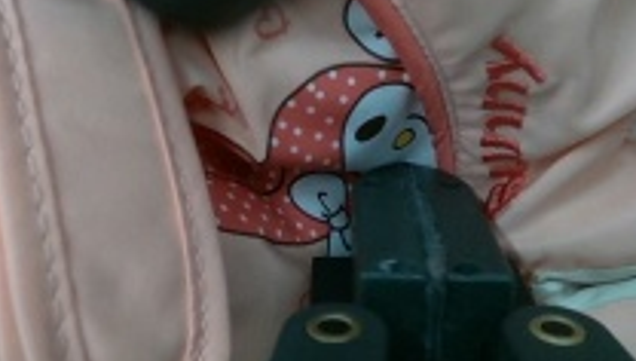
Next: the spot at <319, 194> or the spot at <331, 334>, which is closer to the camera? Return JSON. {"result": "spot at <331, 334>"}
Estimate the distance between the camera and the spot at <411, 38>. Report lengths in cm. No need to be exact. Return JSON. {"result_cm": 9}
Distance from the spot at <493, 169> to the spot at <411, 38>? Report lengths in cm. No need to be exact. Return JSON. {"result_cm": 3}
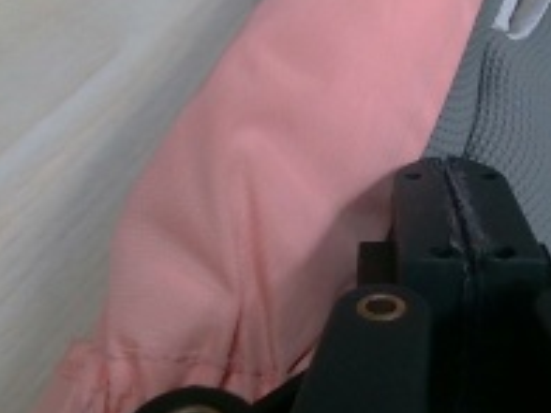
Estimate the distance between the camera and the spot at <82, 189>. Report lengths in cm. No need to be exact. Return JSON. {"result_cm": 13}
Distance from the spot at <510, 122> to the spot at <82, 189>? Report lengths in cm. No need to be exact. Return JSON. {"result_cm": 9}
